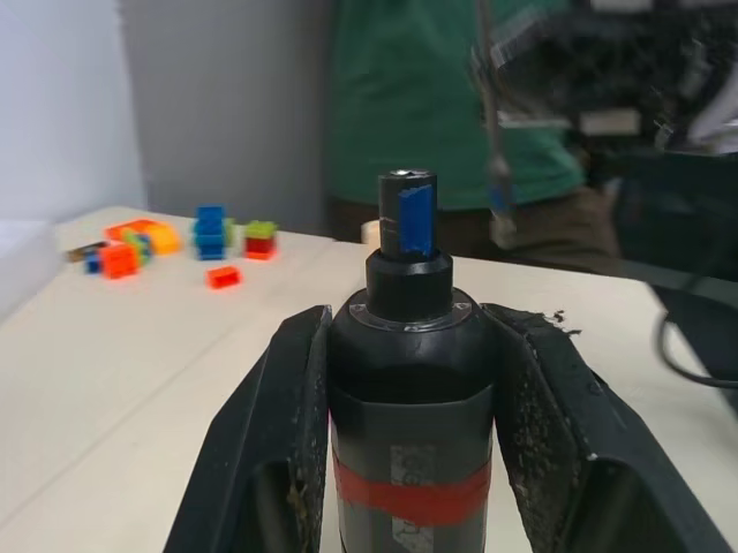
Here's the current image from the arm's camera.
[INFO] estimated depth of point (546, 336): 7.5 cm
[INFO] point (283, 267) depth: 54.9 cm
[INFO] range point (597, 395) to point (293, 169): 81.6 cm
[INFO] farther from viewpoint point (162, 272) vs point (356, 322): Point (162, 272)
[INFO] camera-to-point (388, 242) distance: 7.9 cm
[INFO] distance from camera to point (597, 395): 6.3 cm
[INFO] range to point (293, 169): 83.1 cm
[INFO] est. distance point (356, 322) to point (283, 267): 47.8 cm
